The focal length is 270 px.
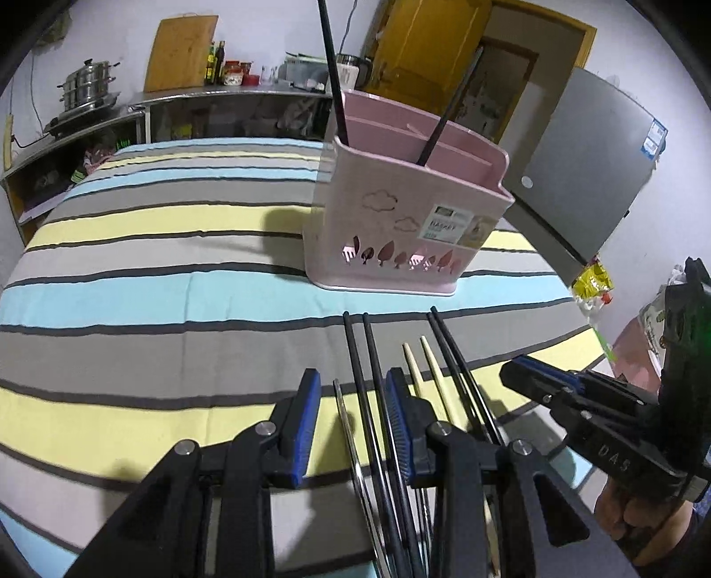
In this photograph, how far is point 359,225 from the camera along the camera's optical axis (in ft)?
0.587

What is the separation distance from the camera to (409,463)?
0.069m

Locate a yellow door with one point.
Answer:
(427, 54)

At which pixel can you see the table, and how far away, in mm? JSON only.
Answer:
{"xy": [133, 276], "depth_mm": 163}

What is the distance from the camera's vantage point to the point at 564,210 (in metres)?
0.830

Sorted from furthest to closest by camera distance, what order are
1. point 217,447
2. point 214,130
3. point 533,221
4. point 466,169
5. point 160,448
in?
point 214,130, point 533,221, point 466,169, point 160,448, point 217,447

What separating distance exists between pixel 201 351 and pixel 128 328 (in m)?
0.060

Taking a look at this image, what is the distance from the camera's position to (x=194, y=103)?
0.908 metres

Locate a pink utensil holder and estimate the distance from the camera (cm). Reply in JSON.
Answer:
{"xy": [400, 214], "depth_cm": 17.5}

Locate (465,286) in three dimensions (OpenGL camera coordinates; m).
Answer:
(0.116, 0.020, -0.264)

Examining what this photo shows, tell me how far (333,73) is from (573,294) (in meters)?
1.417

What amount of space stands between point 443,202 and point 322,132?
162.9cm

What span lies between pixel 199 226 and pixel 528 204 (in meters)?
1.238

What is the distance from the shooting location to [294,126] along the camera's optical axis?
1.332 m

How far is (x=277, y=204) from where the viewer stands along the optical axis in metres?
0.269

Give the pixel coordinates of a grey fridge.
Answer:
(591, 169)

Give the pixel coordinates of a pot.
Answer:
[85,89]

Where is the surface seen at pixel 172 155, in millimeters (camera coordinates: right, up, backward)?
(-284, 238, -317)

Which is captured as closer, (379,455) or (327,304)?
(379,455)

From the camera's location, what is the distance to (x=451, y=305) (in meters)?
0.240

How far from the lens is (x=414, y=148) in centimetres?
17.7

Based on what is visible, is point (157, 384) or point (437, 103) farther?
point (437, 103)
